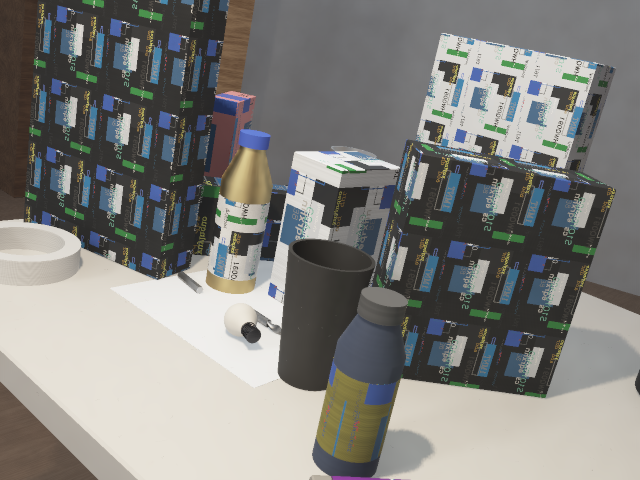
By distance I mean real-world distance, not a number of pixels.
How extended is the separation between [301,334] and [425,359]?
126 millimetres

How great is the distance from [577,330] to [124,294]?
508 millimetres

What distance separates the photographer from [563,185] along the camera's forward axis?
0.543 m

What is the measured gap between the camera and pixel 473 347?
1.920 feet

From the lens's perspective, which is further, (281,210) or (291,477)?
(281,210)

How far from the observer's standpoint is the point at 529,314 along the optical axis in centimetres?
57.9

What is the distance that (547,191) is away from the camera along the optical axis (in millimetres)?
544

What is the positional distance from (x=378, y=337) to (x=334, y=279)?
0.300 feet

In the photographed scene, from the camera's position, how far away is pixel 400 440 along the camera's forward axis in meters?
0.500

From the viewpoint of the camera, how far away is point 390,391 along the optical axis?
429 millimetres

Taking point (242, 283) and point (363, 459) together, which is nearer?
point (363, 459)

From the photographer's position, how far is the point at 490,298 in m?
0.571

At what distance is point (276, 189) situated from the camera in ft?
2.585

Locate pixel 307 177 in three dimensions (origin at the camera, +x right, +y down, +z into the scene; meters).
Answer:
(-0.012, -0.060, 0.650)

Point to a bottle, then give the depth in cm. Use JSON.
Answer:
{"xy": [362, 387], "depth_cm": 42.2}

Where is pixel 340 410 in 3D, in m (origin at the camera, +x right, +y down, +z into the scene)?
(0.013, 0.109, 0.432)

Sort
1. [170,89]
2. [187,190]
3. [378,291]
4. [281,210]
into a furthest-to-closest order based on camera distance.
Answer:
1. [281,210]
2. [187,190]
3. [170,89]
4. [378,291]

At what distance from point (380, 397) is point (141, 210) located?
0.356 m
